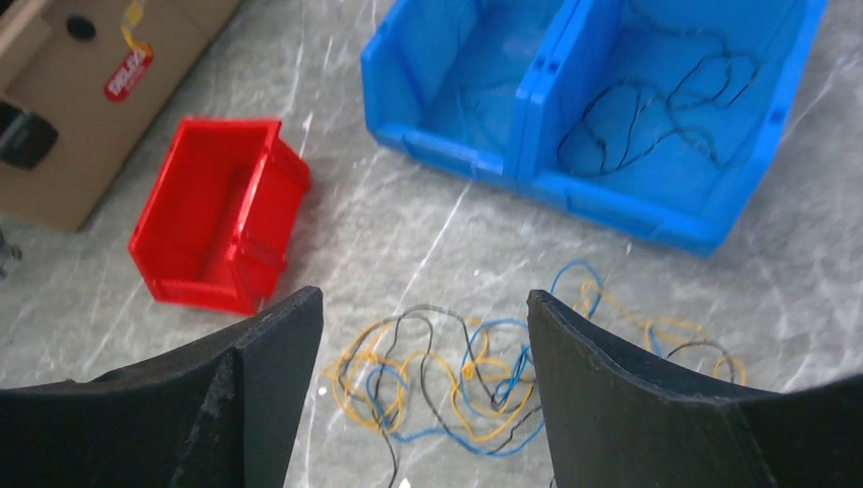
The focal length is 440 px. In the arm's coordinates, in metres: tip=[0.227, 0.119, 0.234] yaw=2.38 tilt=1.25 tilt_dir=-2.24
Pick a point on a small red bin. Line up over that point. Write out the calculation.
Small red bin: at (208, 246)
Spot straight below the gripper: (509, 364)
Offset right in the image ≈ -0.317 m
Offset up in the image ≈ 0.131 m
Image right, in the arm's axes = (cos(yaw), sin(yaw)) = (cos(2.38), sin(2.38)) = (-0.724, 0.690)
Image up, in the arm's axes = (-sin(yaw), cos(yaw)) = (-0.690, -0.724)
Move = offset right * image right + offset up * image up = -0.317 * (-0.724, 0.690) + 0.131 * (-0.690, -0.724) = (0.139, -0.314) m
New position = tip + move = (0.227, 0.119) + (0.139, -0.314) = (0.366, -0.195) m
Length of the move = sqrt(0.139^2 + (-0.314)^2) = 0.343 m
Lined up to begin with (within 0.02 m)? 0.343 >= 0.02, so no
